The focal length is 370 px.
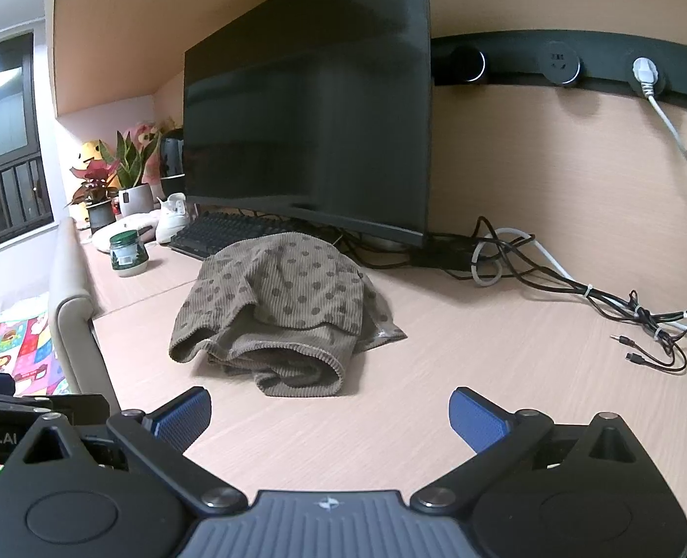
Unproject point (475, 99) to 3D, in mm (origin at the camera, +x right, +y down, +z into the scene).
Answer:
(216, -297, 527)

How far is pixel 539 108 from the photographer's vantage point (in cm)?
45.6

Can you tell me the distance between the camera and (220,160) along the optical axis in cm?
75.0

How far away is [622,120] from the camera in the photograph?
1.199ft

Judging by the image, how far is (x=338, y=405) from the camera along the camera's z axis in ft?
1.077

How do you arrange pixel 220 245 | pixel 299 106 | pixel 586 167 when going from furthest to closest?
pixel 220 245 > pixel 299 106 > pixel 586 167

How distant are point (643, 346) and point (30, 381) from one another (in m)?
1.420

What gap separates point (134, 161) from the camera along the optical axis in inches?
49.79

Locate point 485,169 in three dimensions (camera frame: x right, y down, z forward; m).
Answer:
(0.233, -0.182, 0.559)

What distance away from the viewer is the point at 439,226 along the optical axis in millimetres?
662

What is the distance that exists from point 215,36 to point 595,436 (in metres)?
0.922

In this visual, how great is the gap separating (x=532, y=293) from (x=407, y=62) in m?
0.365

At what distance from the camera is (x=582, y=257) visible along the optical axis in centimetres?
47.6

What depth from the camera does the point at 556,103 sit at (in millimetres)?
433

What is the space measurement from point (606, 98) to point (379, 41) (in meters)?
0.322

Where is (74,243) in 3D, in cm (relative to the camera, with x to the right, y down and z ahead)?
(-82.1, -12.7, 91.4)

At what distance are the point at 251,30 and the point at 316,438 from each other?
2.313 feet

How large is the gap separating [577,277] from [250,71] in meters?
0.670

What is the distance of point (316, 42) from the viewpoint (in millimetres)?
476

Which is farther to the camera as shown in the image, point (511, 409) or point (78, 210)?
point (78, 210)

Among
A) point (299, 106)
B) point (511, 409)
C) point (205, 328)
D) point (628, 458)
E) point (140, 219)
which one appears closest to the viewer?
point (628, 458)

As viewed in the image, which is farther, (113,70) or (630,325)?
(113,70)

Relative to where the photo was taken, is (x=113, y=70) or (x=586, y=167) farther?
(x=113, y=70)
